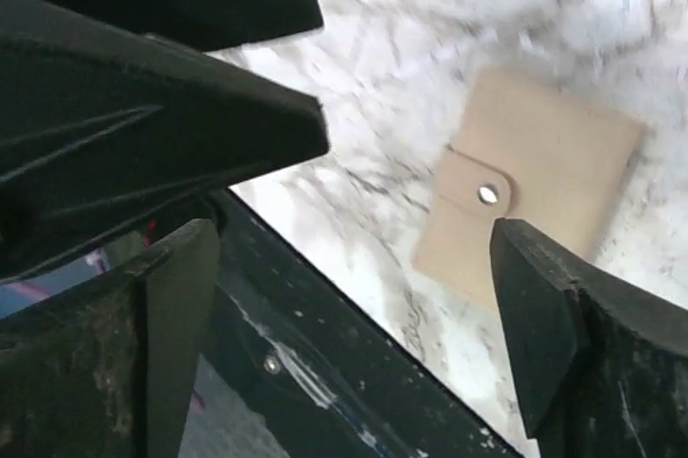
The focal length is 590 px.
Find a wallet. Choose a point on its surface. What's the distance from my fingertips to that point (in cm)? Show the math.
Where the fingertips would meet: pixel (355, 231), depth ~ 14.9 cm
Wallet: pixel (536, 155), depth ~ 25.5 cm
Ahead = object depth - fingertip depth = 25.5 - 14.9 = 10.6 cm
Right of the fingertips ~ 7.4 cm
Down from the fingertips ~ -2.0 cm
Total distance = sqrt(ahead**2 + right**2 + down**2) = sqrt(10.6**2 + 7.4**2 + (-2.0)**2) = 13.1 cm
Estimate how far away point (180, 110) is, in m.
0.108
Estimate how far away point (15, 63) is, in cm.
9.6
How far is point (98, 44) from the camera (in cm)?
10.1
